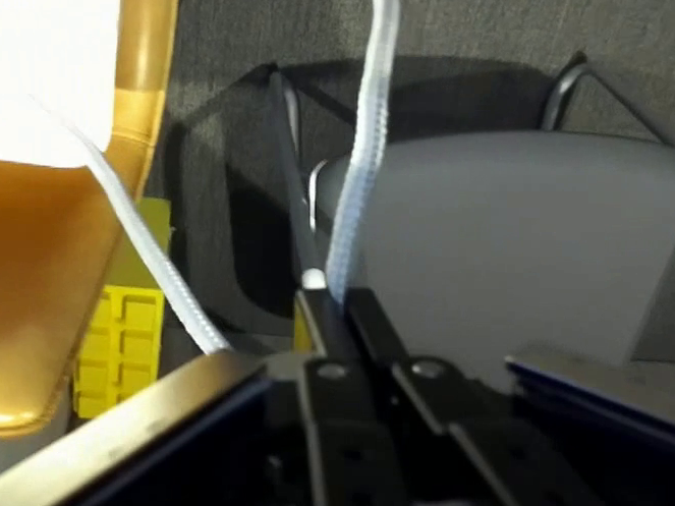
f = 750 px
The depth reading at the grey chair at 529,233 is 103.3 centimetres.
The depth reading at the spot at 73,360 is 43.4 centimetres.
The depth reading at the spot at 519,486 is 9.4 centimetres.
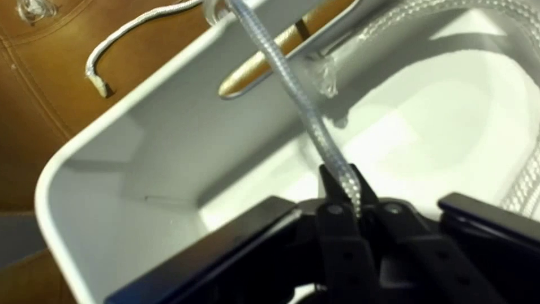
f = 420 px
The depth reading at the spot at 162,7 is 39.4 centimetres.
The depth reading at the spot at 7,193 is 27.1 centimetres.
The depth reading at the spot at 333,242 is 10.5 centimetres.
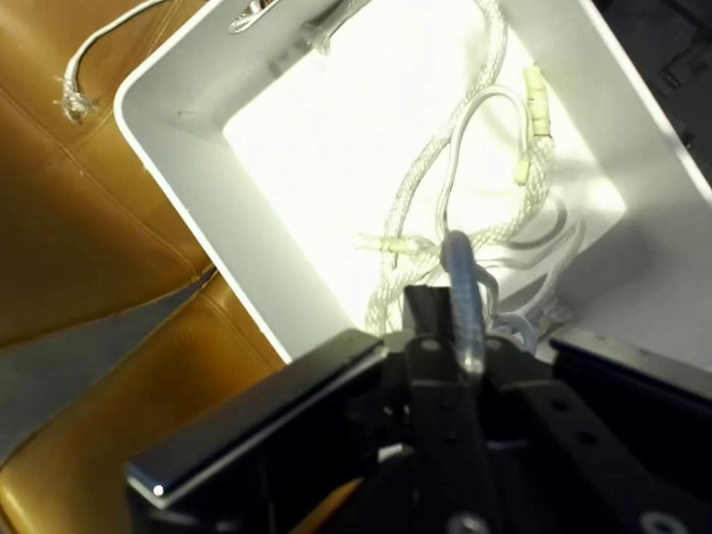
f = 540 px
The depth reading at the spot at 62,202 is 53.3 centimetres.
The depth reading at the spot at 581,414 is 9.7 centimetres.
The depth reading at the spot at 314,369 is 11.7 centimetres.
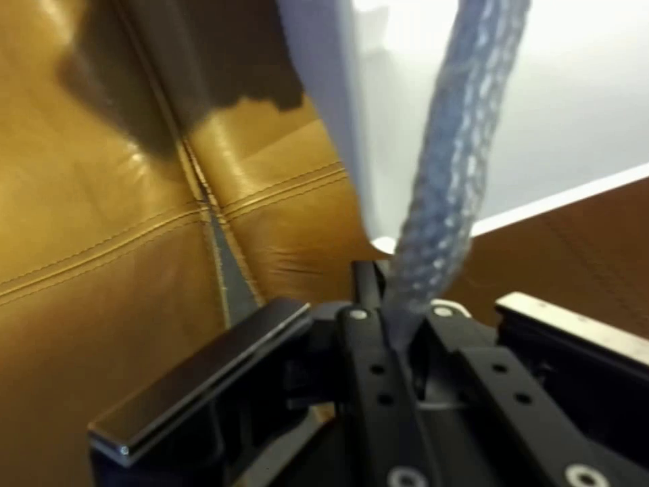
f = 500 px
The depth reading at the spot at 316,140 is 32.5 centimetres.
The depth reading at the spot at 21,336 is 29.4 centimetres.
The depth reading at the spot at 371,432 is 7.9 centimetres.
